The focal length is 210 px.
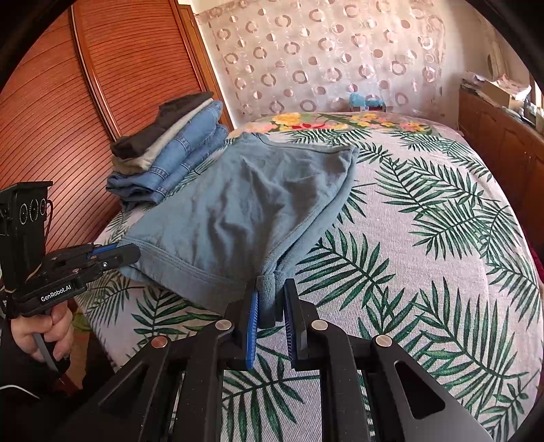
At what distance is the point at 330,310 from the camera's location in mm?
157

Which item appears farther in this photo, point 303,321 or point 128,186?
point 128,186

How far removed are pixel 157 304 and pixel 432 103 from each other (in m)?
2.34

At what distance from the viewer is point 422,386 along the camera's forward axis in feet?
0.14

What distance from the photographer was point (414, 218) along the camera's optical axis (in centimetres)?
19.1

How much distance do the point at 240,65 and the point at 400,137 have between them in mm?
2119

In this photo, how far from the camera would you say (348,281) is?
169 mm

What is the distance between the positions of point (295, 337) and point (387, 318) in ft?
0.34

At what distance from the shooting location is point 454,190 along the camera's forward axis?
0.20 m

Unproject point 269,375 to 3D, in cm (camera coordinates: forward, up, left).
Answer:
(13.6, -9.8, -0.1)

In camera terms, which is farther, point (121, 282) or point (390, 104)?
point (390, 104)

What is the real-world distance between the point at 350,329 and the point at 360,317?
0.040 ft

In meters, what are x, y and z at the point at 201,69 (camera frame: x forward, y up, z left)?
(1.021, 1.051, 0.415)

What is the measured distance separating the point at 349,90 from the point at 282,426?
221.7cm

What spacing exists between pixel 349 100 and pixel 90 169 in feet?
6.73

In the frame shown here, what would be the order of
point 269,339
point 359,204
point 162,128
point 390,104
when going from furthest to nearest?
point 390,104
point 162,128
point 359,204
point 269,339

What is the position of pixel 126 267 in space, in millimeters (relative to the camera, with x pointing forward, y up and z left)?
(185, -29, 141)

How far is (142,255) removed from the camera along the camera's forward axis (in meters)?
0.18

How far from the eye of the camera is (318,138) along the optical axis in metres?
0.37

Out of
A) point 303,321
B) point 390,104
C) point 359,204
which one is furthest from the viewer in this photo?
point 390,104

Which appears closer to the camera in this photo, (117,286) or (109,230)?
(117,286)

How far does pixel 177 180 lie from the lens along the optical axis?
1.303 feet

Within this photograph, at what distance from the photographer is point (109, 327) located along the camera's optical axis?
200 millimetres
